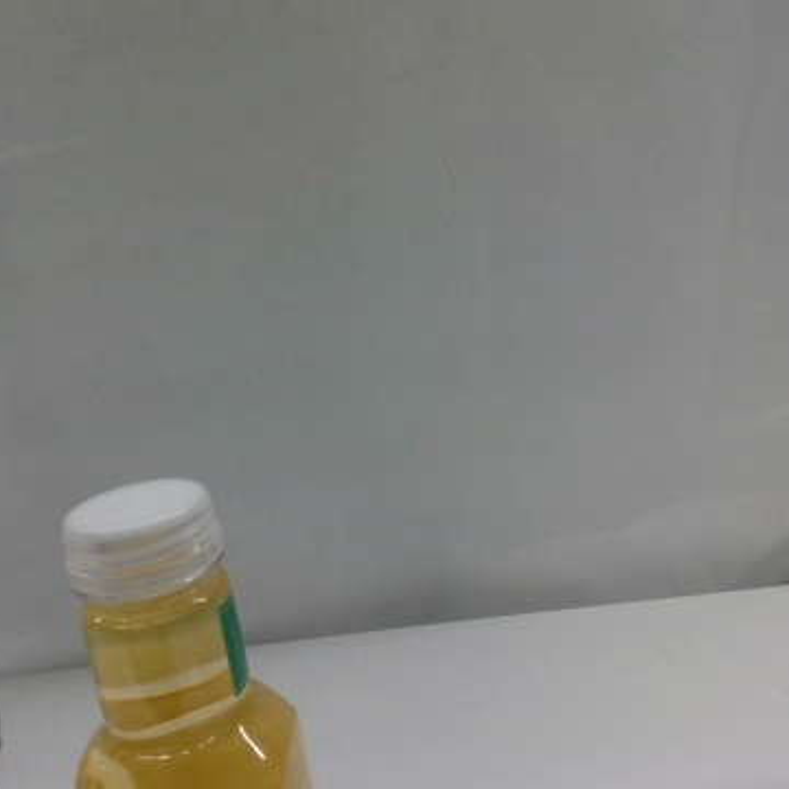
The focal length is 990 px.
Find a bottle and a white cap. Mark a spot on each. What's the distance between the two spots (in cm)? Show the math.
Bottle: pixel (200, 730), depth: about 24.8 cm
White cap: pixel (141, 535), depth: about 23.9 cm
Gap across the image: about 5.2 cm
Depth gap = 24.8 - 23.9 = 0.9 cm
Distance = sqrt(gap across the image^2 + depth gap^2) = sqrt(5.2^2 + 0.9^2) = 5.3 cm
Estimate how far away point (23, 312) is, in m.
0.55
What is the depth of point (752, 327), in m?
0.57
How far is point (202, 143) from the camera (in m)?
0.53
